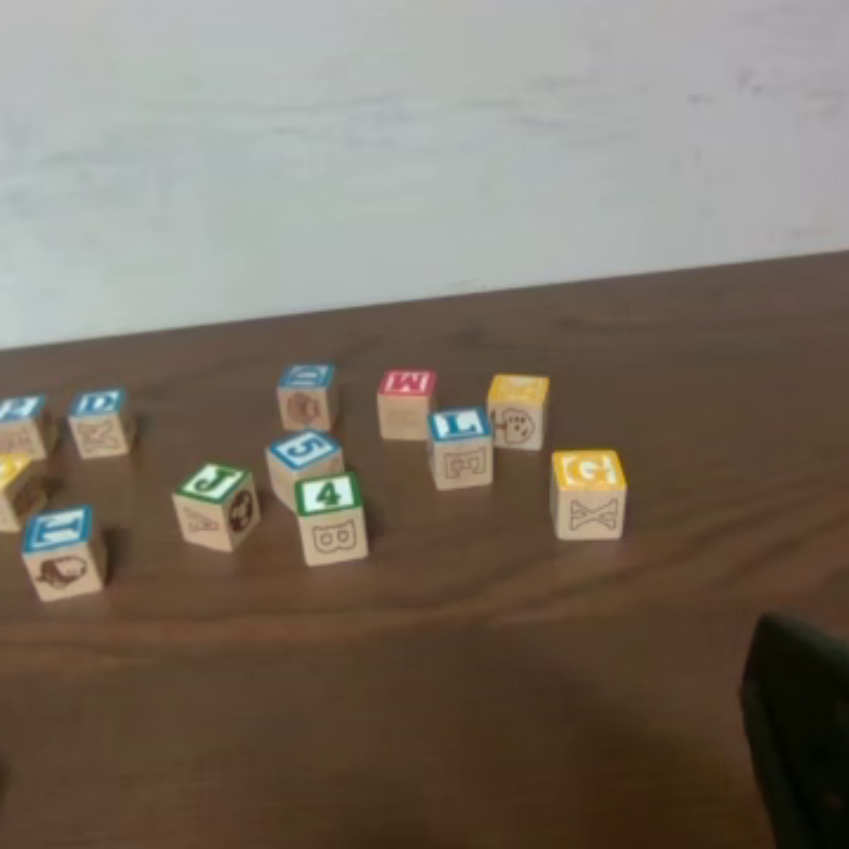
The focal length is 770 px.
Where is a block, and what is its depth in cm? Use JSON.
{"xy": [590, 486], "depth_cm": 34.3}
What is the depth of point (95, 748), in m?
0.289
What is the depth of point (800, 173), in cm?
59.0
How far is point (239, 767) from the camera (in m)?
0.275
